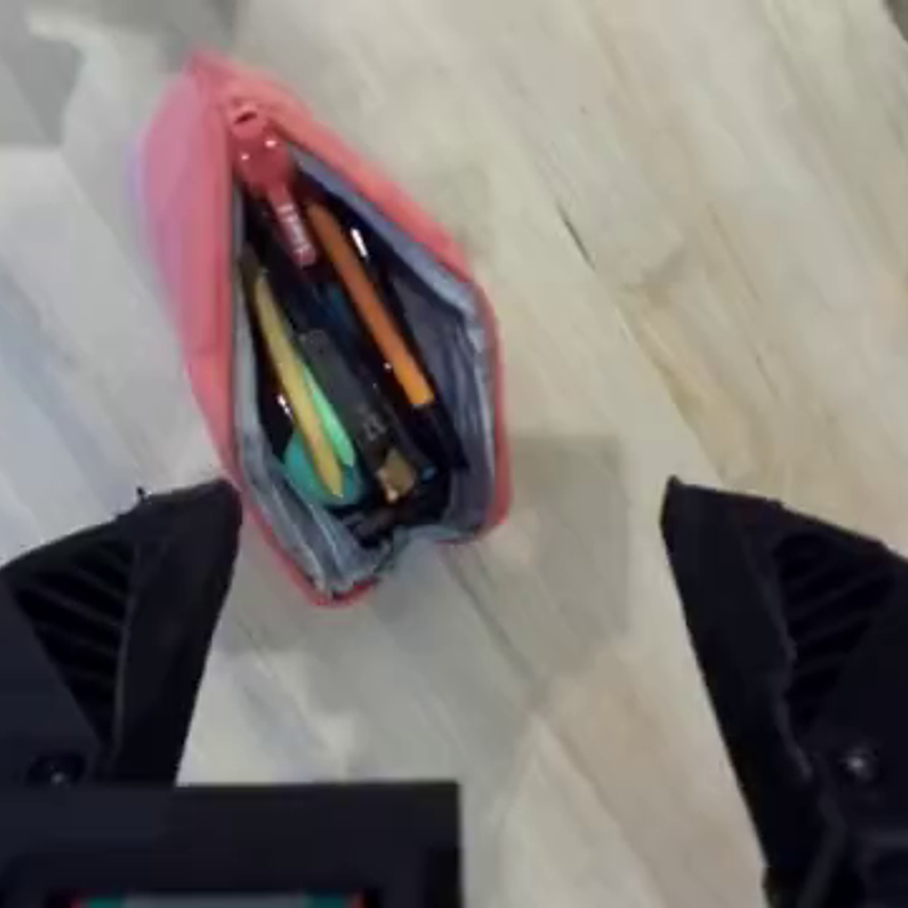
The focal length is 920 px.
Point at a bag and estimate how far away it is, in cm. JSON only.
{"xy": [235, 139], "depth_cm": 32.4}
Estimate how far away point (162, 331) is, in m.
0.41
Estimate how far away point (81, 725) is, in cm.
11.6
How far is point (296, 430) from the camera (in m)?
0.39
